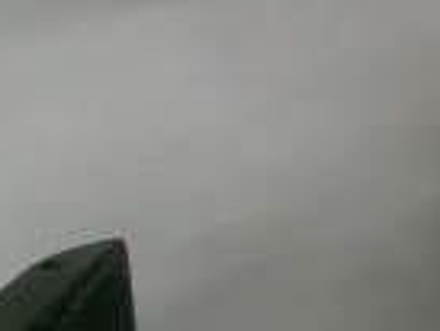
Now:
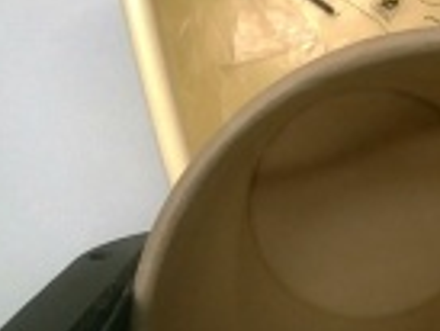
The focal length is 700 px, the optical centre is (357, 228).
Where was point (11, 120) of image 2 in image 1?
out of view
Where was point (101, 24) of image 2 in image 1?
out of view
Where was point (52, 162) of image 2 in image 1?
out of view
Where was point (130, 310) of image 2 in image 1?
on the gripper
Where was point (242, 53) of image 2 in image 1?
out of view
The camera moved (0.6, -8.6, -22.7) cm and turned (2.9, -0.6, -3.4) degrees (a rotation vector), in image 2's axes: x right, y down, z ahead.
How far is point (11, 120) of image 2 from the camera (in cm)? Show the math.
Same point in image 1: out of view, so can't triangulate
Estimated depth ≈ 33.3 cm
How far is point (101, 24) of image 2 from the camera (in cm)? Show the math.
Same point in image 1: out of view, so can't triangulate
Estimated depth ≈ 32.8 cm
